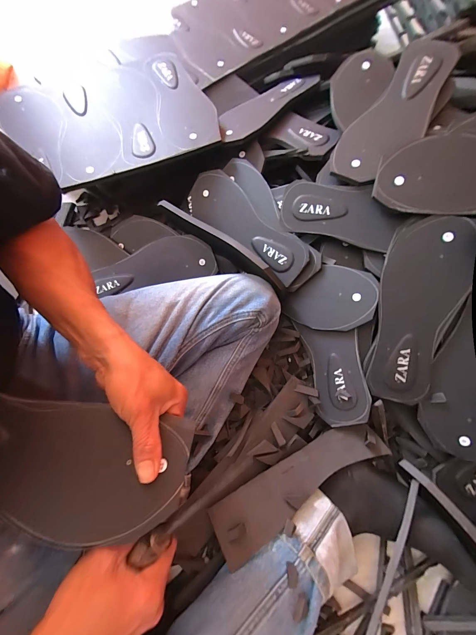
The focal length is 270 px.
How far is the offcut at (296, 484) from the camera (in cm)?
36.9
